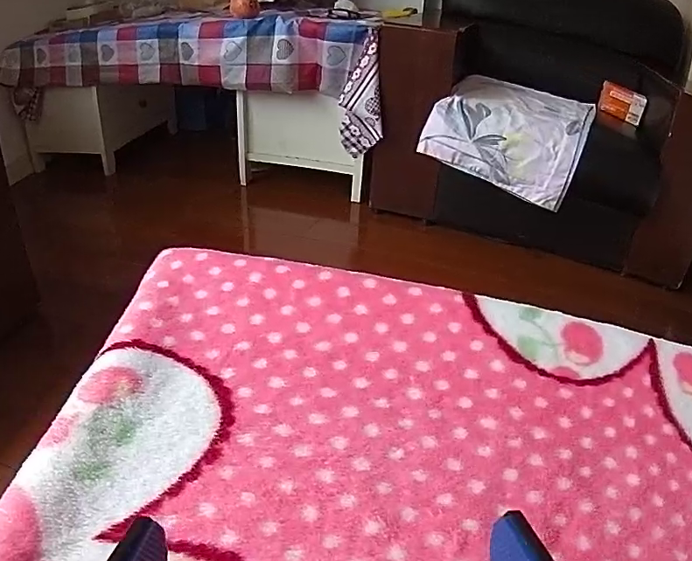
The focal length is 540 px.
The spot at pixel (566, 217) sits four feet from the camera.
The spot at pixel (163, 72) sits five feet from the camera.
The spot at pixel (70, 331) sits three feet from the camera.
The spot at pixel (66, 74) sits five feet from the camera.
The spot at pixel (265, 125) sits five feet from the camera.
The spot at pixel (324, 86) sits four feet from the camera.
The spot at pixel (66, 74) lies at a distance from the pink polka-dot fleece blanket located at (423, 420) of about six feet.
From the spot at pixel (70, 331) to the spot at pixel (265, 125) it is three feet.
